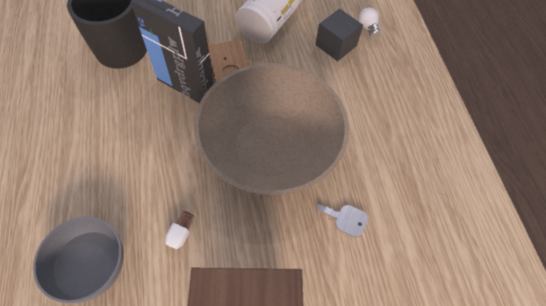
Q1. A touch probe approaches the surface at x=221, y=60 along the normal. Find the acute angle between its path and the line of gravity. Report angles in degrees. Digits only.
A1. 2

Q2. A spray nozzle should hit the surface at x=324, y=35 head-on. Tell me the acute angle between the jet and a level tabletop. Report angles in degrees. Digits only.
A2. 0

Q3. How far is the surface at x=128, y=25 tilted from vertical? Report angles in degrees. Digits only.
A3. 2

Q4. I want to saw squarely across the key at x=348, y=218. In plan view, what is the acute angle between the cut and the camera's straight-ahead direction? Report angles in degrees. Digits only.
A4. 26

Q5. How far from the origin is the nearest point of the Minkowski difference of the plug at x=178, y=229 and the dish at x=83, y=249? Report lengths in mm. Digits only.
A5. 37

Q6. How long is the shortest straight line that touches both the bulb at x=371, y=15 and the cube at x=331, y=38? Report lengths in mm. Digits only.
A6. 16

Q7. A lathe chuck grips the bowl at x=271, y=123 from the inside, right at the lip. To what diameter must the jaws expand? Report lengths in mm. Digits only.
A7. 141

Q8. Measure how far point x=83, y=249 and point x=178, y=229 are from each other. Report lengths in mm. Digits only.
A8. 90

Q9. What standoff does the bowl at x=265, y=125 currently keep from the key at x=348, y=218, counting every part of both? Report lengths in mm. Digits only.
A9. 28

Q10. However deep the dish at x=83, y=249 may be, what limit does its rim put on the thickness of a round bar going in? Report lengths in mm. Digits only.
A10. 70

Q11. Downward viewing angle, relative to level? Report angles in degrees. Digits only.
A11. 62

